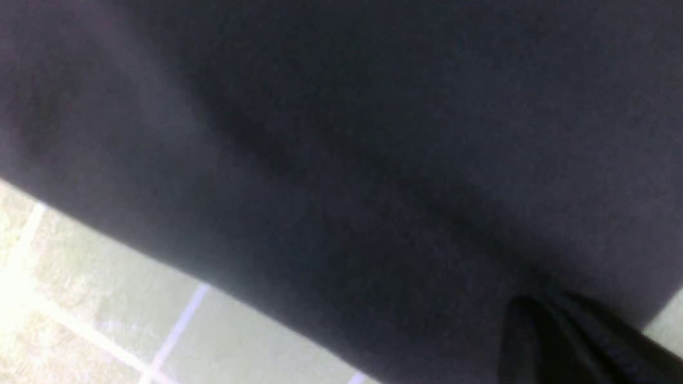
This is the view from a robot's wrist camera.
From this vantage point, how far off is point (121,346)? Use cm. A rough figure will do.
Approximately 16 centimeters.
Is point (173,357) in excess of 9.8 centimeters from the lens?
yes
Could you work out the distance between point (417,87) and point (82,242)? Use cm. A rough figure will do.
About 10 centimeters apart.
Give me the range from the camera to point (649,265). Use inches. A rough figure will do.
Its depth is about 5 inches.
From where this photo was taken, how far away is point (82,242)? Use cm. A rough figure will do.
Looks like 16 centimeters.
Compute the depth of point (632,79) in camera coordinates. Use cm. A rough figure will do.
That's 12 centimeters.
